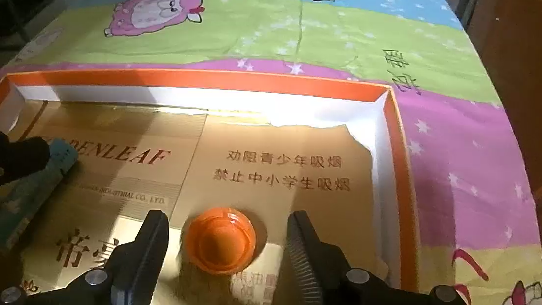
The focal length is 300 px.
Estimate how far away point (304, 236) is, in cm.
9.9
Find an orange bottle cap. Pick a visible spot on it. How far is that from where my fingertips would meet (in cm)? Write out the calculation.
Where the fingertips would meet: at (232, 222), depth: about 12.9 cm
Orange bottle cap: at (221, 240), depth: about 13.0 cm
Ahead = object depth - fingertip depth = 13.0 - 12.9 = 0.1 cm
Right of the fingertips: about -0.5 cm
Down from the fingertips: about 0.9 cm
Total distance = sqrt(ahead^2 + right^2 + down^2) = sqrt(0.1^2 + (-0.5)^2 + 0.9^2) = 1.0 cm
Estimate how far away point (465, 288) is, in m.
0.109
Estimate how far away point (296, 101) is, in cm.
17.8
